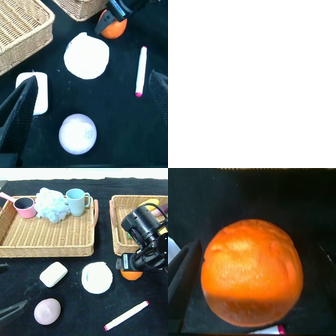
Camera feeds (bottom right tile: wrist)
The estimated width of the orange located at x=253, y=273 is 6.1 centimeters.
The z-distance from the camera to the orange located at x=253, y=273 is 7.8 centimeters.
